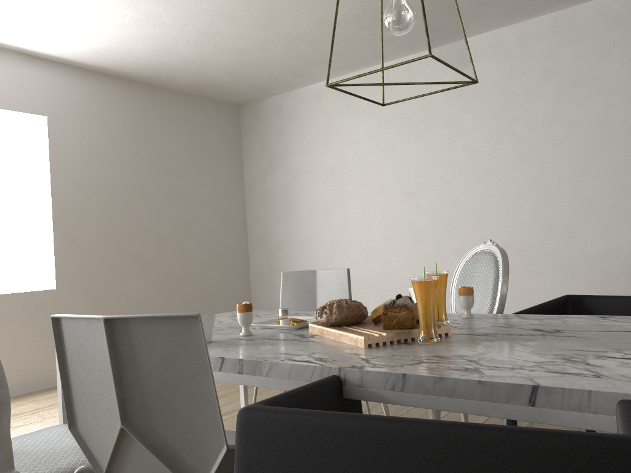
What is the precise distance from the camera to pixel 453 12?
4.85 ft

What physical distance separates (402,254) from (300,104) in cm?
175

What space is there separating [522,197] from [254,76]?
2.42 metres

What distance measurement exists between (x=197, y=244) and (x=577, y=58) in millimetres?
3406

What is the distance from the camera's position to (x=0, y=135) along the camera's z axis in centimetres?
411

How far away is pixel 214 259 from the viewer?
17.0 ft

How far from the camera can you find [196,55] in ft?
13.5

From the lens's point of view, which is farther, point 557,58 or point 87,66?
point 87,66

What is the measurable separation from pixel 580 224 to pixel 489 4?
159 centimetres

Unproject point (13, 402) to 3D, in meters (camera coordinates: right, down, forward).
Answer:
(-1.93, 1.06, 3.48)

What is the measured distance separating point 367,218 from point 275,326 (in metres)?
3.00

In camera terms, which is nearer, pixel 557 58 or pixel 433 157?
pixel 557 58

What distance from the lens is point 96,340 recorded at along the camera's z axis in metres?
0.99

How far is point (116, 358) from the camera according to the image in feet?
3.15

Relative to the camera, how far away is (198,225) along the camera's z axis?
506 cm

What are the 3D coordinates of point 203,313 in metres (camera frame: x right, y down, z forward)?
(-1.03, 0.71, 5.03)

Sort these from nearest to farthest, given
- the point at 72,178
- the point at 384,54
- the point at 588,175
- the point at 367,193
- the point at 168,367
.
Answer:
the point at 168,367, the point at 588,175, the point at 72,178, the point at 384,54, the point at 367,193

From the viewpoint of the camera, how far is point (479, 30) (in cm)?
401

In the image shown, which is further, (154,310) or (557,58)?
(154,310)

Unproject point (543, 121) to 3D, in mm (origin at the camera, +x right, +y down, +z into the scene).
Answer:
(1596, -810, 3830)

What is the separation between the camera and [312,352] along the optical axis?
1.34 meters

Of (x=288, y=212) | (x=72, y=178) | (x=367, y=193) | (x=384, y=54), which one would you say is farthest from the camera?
(x=288, y=212)

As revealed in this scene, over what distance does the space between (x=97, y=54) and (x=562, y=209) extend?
349 cm
